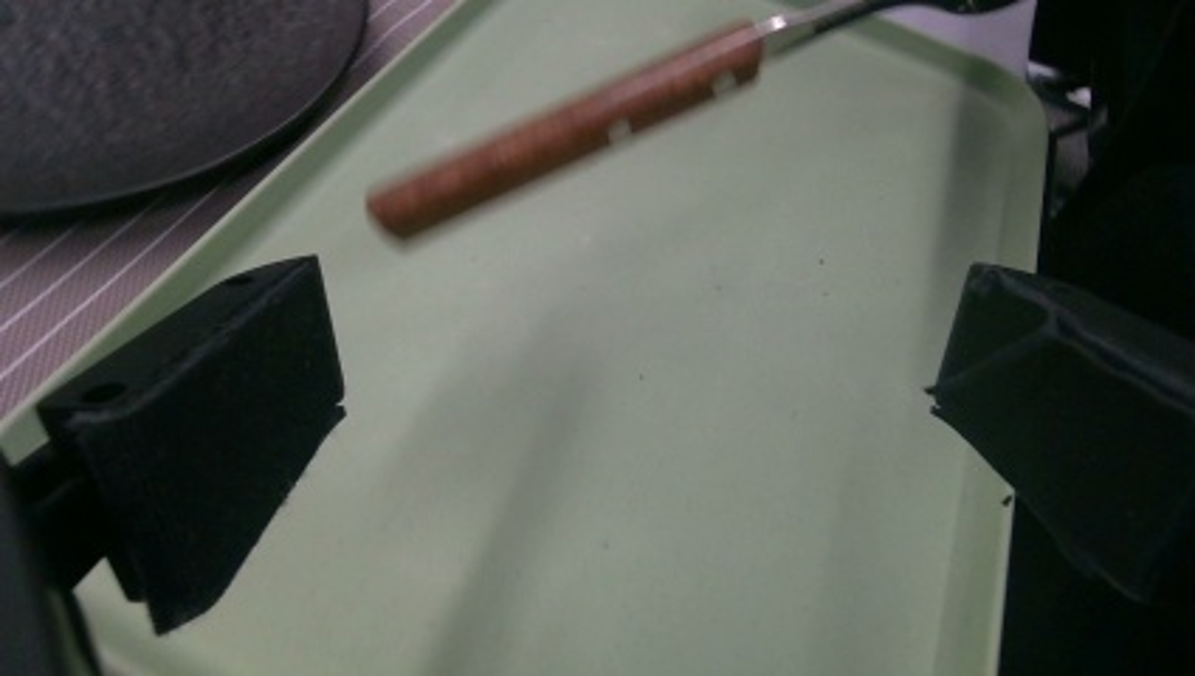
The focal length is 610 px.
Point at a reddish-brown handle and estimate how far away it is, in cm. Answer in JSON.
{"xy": [711, 66], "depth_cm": 14.0}
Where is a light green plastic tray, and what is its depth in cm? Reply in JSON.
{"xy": [641, 483], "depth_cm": 18.8}
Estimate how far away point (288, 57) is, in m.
0.242
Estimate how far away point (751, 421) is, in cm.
20.4
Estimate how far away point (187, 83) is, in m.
0.230
